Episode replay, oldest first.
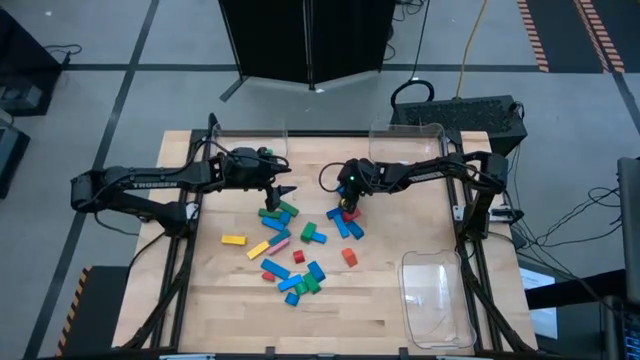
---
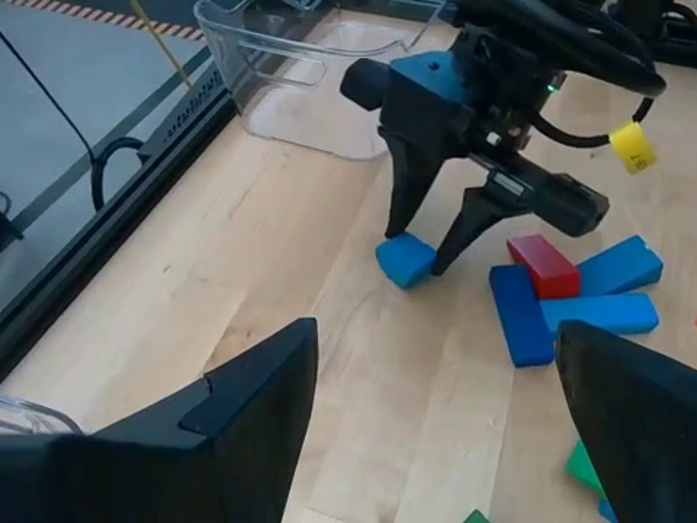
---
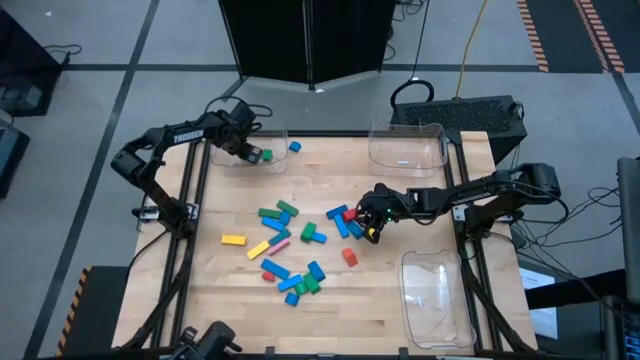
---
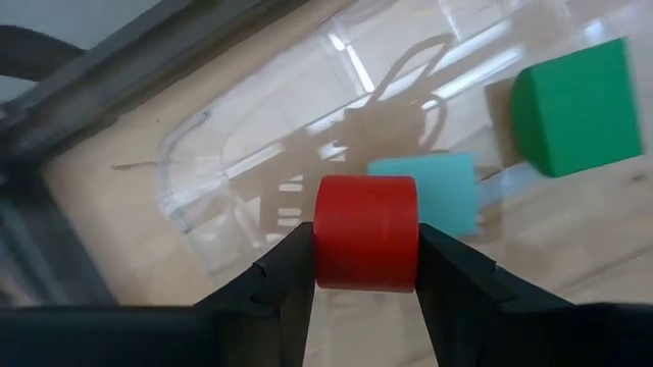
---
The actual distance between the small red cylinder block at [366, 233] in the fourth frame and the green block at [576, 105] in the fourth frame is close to 8 cm.
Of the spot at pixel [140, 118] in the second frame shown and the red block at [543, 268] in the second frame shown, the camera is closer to the red block at [543, 268] in the second frame shown.
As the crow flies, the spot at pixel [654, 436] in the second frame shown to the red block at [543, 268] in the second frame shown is 26 cm.
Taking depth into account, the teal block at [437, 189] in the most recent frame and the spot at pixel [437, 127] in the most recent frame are 3 cm apart.
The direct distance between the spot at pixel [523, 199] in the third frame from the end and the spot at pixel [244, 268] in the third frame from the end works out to 20 cm.
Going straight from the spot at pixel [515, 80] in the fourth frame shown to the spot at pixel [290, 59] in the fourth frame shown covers 9 cm.
